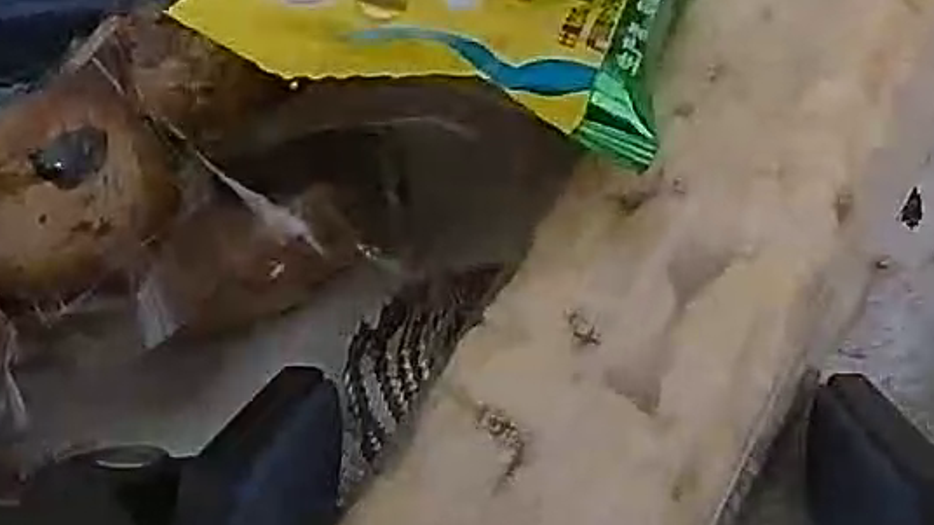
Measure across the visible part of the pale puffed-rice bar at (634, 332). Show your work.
Real size: about 3.3 cm
Edges: (516, 270), (788, 413)
Size in pixels = sqrt((788 - 516)^2 + (413 - 270)^2) = 307 px
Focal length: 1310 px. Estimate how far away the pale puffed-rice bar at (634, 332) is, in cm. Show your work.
Depth = focal length * real size / size in pixels = 1310 * 3.3 / 307 = 14.1 cm
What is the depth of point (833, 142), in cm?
15.2
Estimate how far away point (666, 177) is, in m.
0.150
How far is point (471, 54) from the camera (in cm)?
14.5
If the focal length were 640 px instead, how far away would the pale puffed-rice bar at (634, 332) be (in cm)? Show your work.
Depth = focal length * real size / size in pixels = 640 * 3.3 / 307 = 6.9 cm
